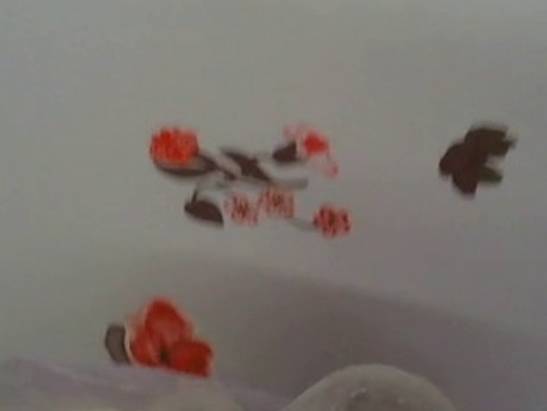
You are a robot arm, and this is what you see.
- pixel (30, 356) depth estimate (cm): 54.2
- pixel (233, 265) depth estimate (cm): 42.2
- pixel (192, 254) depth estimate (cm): 42.7
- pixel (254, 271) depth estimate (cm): 42.1
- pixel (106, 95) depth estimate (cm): 37.6
